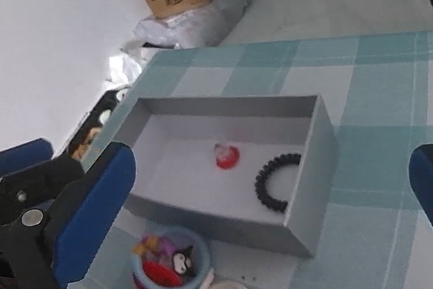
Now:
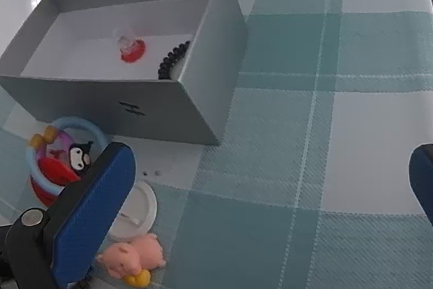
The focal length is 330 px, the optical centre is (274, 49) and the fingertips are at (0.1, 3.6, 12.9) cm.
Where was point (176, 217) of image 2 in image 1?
out of view
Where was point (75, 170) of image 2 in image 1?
[178, 273]
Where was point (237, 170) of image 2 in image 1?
[327, 280]
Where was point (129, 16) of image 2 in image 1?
[222, 125]
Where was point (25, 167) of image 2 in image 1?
[128, 264]
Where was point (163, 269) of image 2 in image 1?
out of view
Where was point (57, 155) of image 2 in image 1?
[158, 256]
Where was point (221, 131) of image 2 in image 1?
[315, 246]
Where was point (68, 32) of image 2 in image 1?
[162, 131]
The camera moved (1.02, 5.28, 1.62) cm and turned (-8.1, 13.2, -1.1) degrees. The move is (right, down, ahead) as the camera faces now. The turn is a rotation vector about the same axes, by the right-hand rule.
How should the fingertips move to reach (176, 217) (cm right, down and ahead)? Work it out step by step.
Match in image 1: out of view, so can't triangulate
Estimated depth: about 15.9 cm
Right of the camera: about -5.4 cm
Down from the camera: about 9.3 cm
From the fingertips = (right, down, depth) - fingertips = (-5.4, 9.3, 15.9) - (0.1, 3.6, 12.9) = (-5.5, 5.7, 3.0) cm
Between the fingers? no
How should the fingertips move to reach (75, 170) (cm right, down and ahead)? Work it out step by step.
Match in image 1: (178, 273)
Lens distortion: too large to triangulate
Estimated depth: about 16.6 cm
Right of the camera: about -12.2 cm
Down from the camera: about 7.4 cm
From the fingertips = (right, down, depth) - fingertips = (-12.2, 7.4, 16.6) - (0.1, 3.6, 12.9) = (-12.3, 3.8, 3.7) cm
Between the fingers? no
